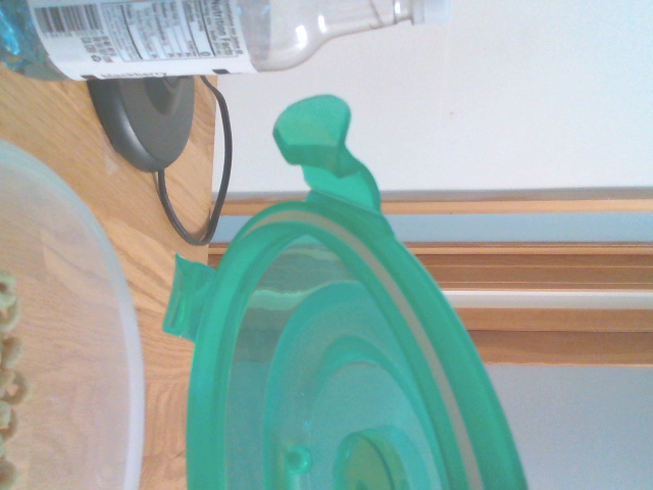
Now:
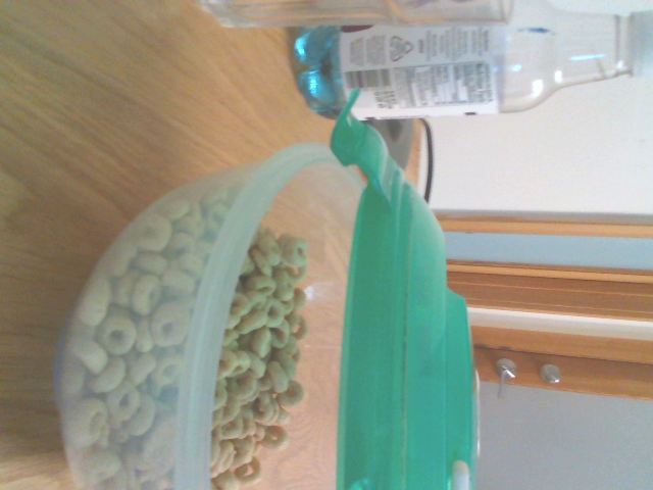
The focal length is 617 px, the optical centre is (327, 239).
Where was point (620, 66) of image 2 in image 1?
[398, 10]
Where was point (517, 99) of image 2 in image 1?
[280, 52]
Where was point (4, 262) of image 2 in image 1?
out of view
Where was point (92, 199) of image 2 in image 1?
out of view
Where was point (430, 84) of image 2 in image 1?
[155, 27]
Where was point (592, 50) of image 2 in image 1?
out of view
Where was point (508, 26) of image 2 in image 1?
out of view
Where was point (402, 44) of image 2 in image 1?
out of view
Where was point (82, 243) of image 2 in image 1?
out of view
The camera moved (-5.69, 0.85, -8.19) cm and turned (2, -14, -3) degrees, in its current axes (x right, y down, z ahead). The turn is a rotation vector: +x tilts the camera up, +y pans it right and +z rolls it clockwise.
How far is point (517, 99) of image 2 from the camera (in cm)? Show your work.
In image 1: (280, 52)
Lens distortion: small
With the camera's turn undone = (280, 52) rotated by (-2, 14, 3) degrees = (441, 75)
Parallax in x = 441 - 517 = -76 px
Pixels from centre = 441 - 327 = 114 px
Depth = (focal length × move right - pixels from centre × move ahead) / parallax = (617 × (-5.69) - 114 × (-8.19)) / (-76) = (-3510.73 - (-933.66)) / (-76) = -2577.07 / (-76) = 33.9 cm
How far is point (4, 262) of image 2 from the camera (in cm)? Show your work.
In image 1: out of view, so can't triangulate
Estimated depth ≈ 20.4 cm
